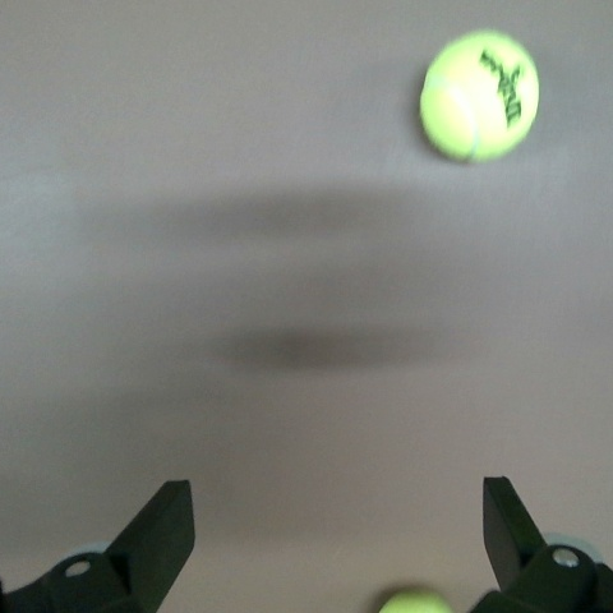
left or right to line up w/ the yellow-green tennis ball seen at (479, 92)? Answer: right
How deep is the yellow-green tennis ball seen at (479, 92) relative to the fingertips, in the gripper's pointing direction? Answer: ~132 millimetres
